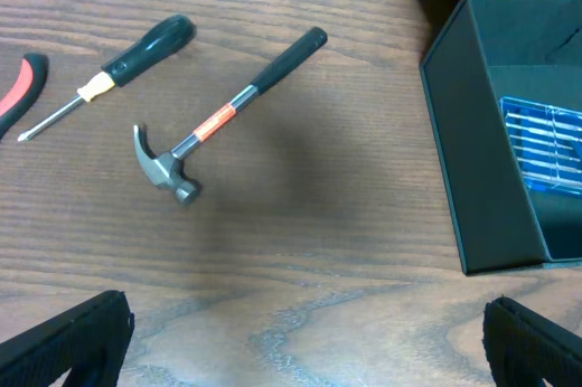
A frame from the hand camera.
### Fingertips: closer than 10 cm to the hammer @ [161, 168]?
no

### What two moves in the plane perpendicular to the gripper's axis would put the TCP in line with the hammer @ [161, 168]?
left: 10.0 cm, then down: 2.6 cm

